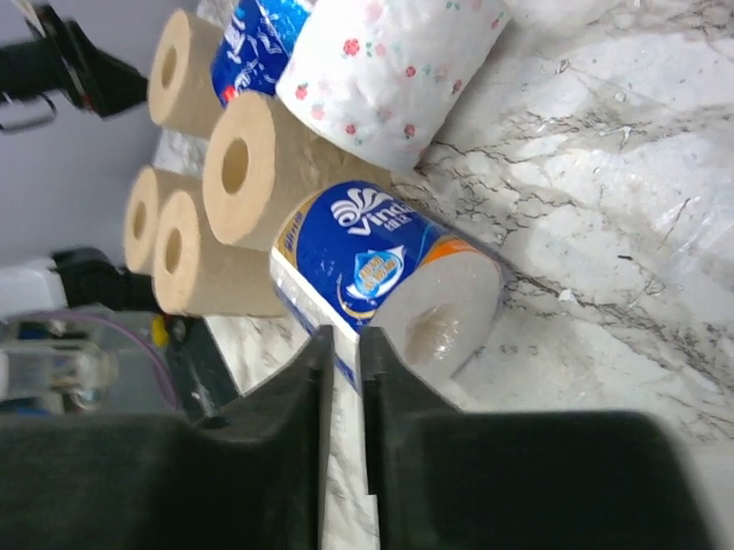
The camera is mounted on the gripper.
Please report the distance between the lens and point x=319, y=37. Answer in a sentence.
In camera coordinates, point x=319, y=37 has a depth of 0.261 m.
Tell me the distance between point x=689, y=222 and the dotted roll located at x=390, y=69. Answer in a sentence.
In the real scene, point x=689, y=222 and the dotted roll located at x=390, y=69 are separated by 0.171 m, point to point.
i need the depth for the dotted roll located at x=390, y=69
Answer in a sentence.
The range from the camera to the dotted roll located at x=390, y=69 is 0.252 m.
